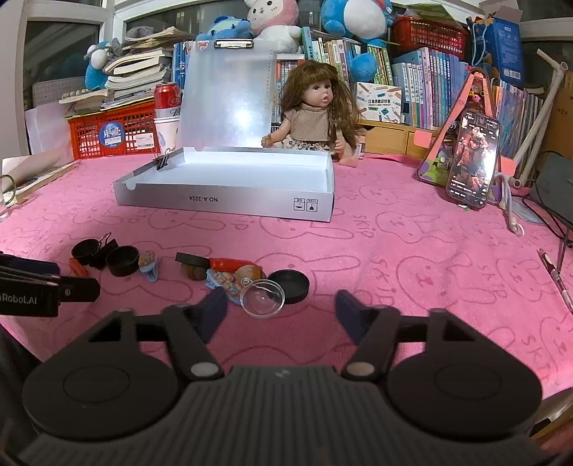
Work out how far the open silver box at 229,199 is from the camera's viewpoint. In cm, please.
roughly 30.7 cm

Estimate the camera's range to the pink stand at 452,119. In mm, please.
roughly 393 mm

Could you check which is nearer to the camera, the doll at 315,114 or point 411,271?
point 411,271

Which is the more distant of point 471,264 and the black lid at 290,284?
point 471,264

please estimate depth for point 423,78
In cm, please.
roughly 54.6 cm

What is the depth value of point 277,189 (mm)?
roughly 295 mm

